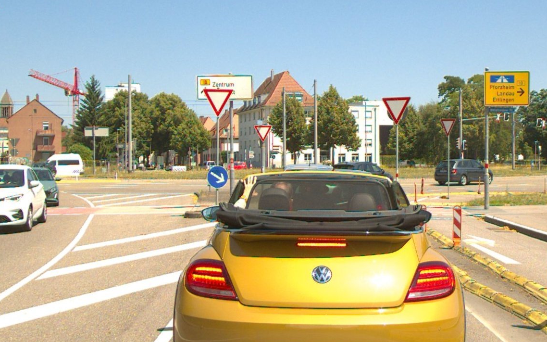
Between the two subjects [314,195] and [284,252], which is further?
[314,195]

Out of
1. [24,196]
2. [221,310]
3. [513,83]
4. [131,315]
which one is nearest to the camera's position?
[221,310]

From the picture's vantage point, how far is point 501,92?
25252 mm

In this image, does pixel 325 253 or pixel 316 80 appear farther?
pixel 316 80

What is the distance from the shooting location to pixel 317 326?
4.19 metres

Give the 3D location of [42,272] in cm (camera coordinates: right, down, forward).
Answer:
(-333, 140, 1149)

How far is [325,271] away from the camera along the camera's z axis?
425cm

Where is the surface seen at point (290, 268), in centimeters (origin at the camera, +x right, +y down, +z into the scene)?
(10, 53, 446)

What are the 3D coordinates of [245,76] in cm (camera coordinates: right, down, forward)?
(-91, -297, 2559)

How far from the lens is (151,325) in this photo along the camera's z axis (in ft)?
24.3

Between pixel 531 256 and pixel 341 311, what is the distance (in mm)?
9655

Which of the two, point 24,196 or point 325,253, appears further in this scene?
point 24,196

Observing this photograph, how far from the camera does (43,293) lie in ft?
31.8

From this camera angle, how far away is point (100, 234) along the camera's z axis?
1778cm

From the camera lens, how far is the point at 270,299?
435 centimetres

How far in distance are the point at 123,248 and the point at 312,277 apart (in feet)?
34.5

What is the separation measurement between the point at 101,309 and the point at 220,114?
1349cm

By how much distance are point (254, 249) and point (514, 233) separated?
14.0 metres

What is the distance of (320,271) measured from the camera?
4456 mm

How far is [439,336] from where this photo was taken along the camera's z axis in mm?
4259

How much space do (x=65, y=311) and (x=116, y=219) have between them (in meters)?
14.3

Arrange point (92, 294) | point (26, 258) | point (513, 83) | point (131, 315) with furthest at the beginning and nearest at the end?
point (513, 83), point (26, 258), point (92, 294), point (131, 315)

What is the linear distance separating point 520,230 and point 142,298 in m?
11.8
